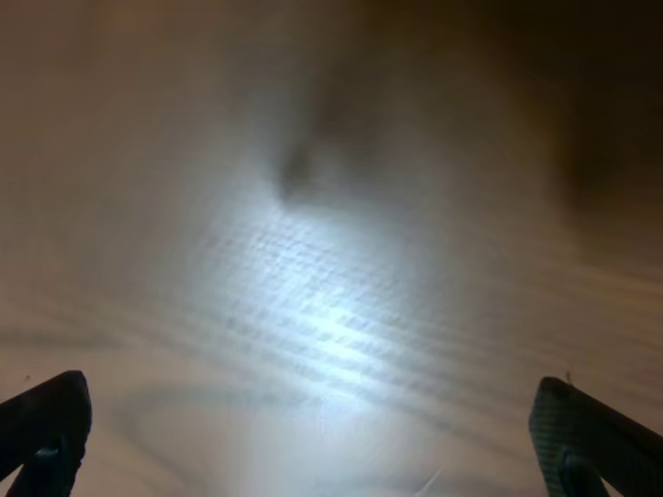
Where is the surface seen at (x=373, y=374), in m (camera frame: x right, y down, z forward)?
(0.015, 0.045, 0.162)

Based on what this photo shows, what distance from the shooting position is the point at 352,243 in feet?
0.473

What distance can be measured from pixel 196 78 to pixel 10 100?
0.072m

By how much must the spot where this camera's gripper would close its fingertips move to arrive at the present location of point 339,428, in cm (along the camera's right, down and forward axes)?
(0.7, 3.5, 7.9)

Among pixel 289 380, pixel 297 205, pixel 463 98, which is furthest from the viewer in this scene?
pixel 289 380

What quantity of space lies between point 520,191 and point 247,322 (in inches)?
3.97

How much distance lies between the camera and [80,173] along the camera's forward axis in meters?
0.154

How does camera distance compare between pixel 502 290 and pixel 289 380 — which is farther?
pixel 289 380

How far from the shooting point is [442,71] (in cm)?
12.1

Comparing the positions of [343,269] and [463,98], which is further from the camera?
[343,269]

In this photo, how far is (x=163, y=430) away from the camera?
7.67 inches

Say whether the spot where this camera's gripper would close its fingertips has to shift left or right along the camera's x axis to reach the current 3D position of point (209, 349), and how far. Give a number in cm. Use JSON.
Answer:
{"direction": "left", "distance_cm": 4.3}

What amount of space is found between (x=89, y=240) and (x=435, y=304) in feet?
0.419

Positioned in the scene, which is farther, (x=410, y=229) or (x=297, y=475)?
(x=297, y=475)

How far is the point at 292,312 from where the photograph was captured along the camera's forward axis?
15.9cm

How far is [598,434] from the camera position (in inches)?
3.01

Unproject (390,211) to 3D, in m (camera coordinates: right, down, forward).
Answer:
(0.018, -0.011, 0.138)

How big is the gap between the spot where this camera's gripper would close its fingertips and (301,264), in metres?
0.063

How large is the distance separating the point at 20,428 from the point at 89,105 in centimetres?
11.0

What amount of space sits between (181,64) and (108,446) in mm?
178

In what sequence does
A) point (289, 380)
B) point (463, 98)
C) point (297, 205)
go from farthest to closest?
point (289, 380)
point (297, 205)
point (463, 98)

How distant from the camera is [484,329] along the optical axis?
0.481 feet

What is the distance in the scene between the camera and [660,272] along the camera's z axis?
13.0 cm

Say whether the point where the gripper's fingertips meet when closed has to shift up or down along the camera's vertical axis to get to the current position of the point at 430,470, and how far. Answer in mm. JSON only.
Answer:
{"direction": "down", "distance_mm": 50}

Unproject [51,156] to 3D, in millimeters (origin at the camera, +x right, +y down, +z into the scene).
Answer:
(-99, -33, 154)

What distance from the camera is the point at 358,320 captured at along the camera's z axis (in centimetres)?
15.5

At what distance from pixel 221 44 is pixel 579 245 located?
0.118 m
